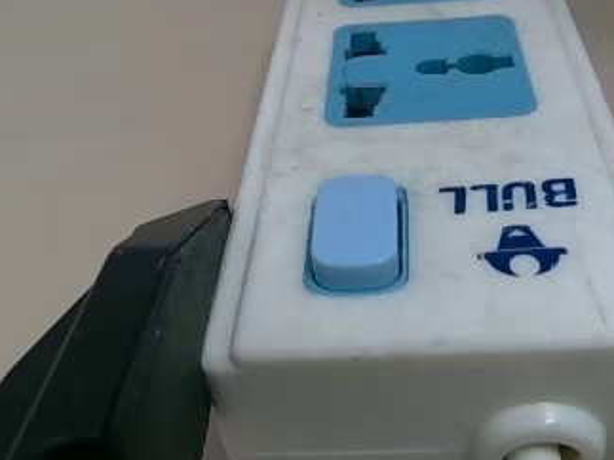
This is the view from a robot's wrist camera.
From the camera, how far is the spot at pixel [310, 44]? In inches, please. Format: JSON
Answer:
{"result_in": 5.2}
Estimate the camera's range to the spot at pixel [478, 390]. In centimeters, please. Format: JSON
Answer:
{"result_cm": 8.2}
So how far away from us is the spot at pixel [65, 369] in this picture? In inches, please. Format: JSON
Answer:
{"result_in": 2.7}
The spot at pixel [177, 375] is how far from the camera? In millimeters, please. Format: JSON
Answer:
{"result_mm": 78}
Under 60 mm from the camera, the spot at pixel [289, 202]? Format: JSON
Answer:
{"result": false}
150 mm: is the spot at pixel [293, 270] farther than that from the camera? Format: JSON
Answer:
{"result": false}
